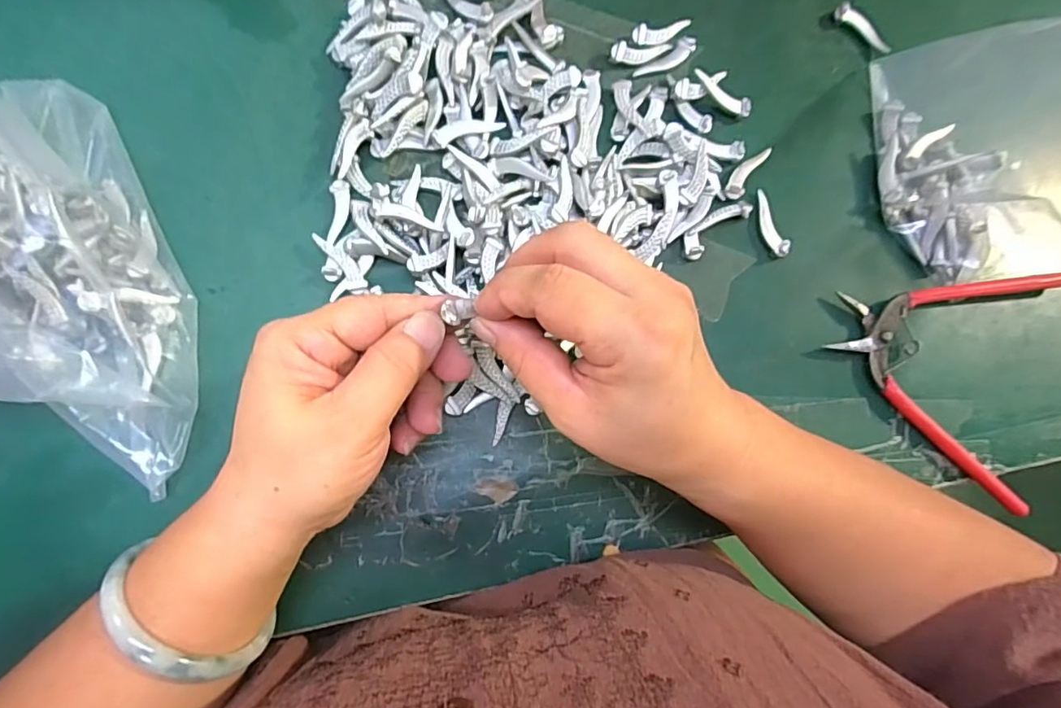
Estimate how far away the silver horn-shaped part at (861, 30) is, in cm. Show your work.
Edges: (836, 6), (890, 52)
Physical size: about 4.2 cm
Apparent size = sqrt((890 - 836)^2 + (52 - 6)^2) = 71 px
Focal length: about 550 px
Depth = focal length * physical size / apparent size = 550 * 4.2 / 71 = 32.5 cm
